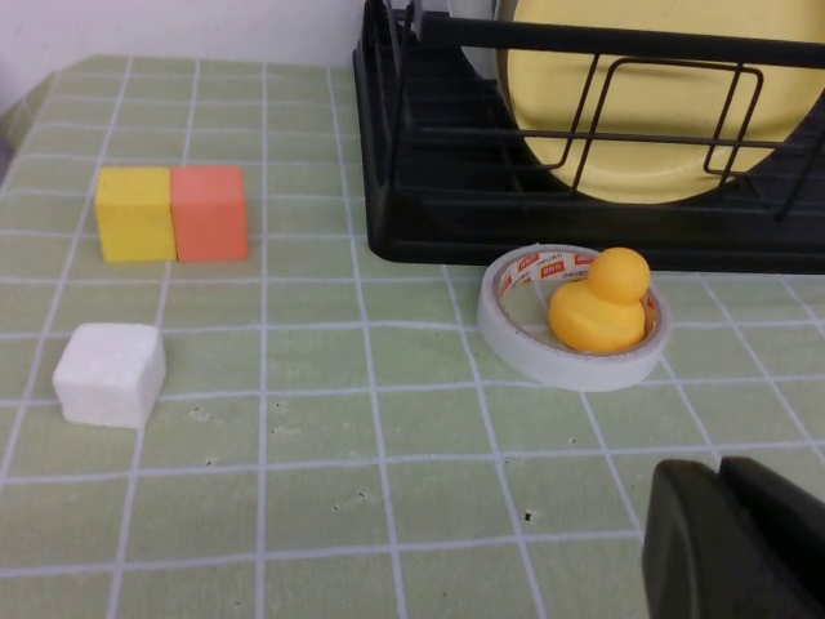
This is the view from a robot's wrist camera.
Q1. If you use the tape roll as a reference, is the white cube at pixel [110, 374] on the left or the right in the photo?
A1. Left

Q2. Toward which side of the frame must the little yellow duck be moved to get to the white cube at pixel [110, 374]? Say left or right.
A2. Left

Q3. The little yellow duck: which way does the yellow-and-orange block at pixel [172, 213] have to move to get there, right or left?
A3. Right

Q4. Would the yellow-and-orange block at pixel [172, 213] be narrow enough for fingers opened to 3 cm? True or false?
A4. False

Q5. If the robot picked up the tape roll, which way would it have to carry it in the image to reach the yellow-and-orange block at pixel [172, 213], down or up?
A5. Up

